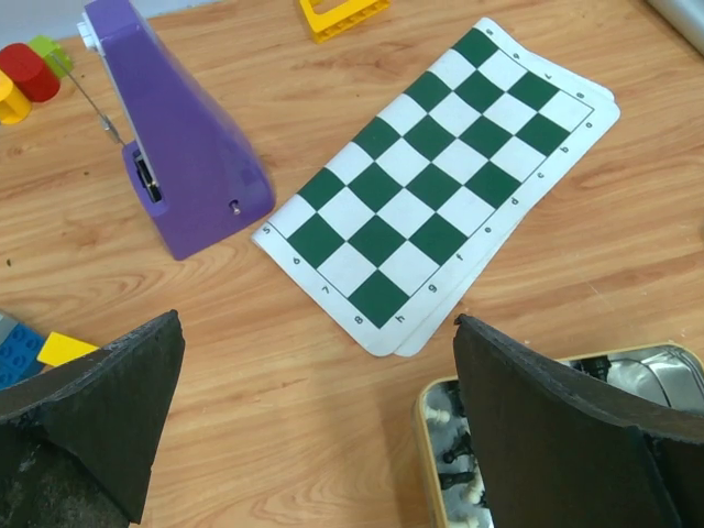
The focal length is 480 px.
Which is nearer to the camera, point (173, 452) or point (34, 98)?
point (173, 452)

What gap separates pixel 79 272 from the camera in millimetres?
411

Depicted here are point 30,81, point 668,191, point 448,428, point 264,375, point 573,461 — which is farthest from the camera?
point 30,81

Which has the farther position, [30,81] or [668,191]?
[30,81]

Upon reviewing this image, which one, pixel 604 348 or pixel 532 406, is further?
pixel 604 348

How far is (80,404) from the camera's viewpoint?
0.082 meters

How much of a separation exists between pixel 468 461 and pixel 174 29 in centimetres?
53.5

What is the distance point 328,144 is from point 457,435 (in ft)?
0.926

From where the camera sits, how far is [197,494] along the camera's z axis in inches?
13.26

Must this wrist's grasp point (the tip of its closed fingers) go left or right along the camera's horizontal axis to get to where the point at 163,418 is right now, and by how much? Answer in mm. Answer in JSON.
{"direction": "left", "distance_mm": 41}

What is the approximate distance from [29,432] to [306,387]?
30.7cm

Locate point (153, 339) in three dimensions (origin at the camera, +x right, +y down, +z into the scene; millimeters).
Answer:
(-52, 20, 120)

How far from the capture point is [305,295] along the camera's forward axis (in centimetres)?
39.7

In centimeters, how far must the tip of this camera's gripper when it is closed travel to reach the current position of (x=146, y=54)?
21.2

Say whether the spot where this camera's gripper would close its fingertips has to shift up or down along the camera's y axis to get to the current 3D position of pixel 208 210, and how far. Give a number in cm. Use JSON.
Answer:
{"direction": "up", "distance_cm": 6.2}

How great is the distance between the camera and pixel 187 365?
1.231ft

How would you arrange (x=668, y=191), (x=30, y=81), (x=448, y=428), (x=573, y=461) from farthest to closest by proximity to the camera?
(x=30, y=81) > (x=668, y=191) > (x=448, y=428) > (x=573, y=461)

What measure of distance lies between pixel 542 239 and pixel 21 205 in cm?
48.6

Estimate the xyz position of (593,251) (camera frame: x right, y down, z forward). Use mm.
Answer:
(199, -10, 405)

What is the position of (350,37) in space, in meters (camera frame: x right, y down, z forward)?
(-0.003, -0.245, 0.517)

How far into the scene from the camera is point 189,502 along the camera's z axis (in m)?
0.335

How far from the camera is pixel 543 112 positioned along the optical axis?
464 millimetres

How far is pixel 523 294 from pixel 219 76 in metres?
0.375

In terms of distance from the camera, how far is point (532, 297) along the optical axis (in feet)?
1.282

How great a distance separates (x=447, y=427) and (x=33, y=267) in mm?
383

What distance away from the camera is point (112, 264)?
41.4 centimetres

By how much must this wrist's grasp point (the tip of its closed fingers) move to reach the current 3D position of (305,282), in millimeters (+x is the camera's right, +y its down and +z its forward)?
(-29, -3, 252)
